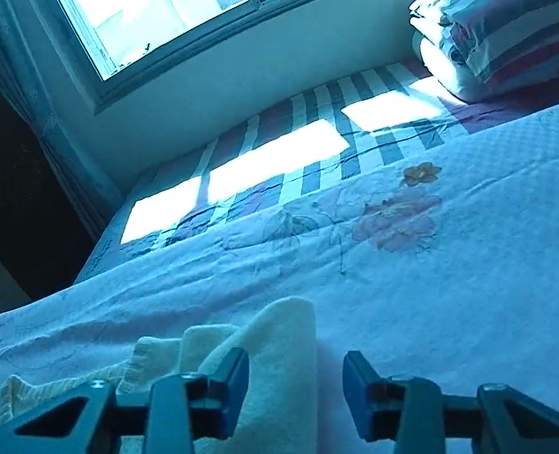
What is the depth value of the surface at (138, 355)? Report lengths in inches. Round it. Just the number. 10
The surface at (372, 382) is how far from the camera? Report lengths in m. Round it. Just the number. 0.10
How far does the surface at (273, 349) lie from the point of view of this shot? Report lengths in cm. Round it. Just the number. 16
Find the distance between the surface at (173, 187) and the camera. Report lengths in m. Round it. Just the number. 1.51
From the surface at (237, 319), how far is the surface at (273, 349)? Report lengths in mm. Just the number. 91
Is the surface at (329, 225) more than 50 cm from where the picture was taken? no
